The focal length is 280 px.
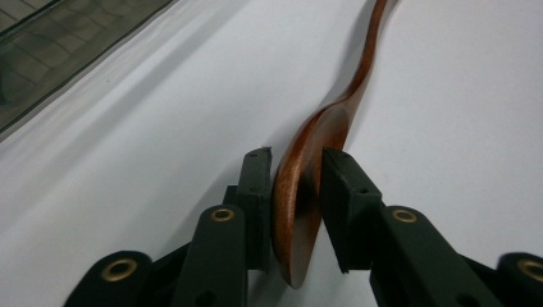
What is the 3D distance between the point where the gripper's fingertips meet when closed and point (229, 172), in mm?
27

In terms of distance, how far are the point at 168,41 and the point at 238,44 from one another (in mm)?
36

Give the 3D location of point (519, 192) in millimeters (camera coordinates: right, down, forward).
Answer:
(111, 17, 124)

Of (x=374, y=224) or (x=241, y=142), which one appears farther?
(x=241, y=142)

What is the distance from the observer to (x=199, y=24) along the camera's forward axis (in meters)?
0.147

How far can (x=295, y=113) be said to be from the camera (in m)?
0.131

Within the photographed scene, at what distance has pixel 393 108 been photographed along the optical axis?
0.136 m

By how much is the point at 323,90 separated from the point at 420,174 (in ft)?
0.195

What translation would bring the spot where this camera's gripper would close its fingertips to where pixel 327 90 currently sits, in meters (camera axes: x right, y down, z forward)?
(0.018, -0.039, 0.024)

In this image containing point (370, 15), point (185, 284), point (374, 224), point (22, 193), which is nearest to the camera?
point (185, 284)

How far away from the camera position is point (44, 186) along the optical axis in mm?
109

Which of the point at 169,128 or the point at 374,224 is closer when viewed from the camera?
the point at 374,224

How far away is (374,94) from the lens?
139mm

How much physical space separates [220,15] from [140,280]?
0.140m

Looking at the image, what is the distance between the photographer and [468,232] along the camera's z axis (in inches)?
4.53

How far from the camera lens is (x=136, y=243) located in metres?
0.104

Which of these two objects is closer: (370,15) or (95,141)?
(95,141)

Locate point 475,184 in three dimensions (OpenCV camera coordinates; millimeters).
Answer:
(91, 14, 124)

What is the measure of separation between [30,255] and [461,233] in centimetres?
16.7

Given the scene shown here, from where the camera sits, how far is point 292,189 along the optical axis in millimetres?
77

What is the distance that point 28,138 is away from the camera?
0.116 m

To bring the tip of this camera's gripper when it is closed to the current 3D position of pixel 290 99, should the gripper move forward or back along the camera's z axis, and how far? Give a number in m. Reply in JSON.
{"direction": "forward", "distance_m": 0.020}

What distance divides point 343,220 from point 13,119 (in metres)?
0.134

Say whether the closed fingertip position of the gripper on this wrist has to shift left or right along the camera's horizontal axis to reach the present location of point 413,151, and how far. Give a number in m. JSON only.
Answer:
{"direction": "right", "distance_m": 0.056}

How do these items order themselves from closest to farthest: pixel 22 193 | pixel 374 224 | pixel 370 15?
pixel 374 224 → pixel 22 193 → pixel 370 15

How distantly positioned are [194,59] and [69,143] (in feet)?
0.220

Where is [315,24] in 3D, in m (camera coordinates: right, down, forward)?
(0.024, -0.072, 0.154)
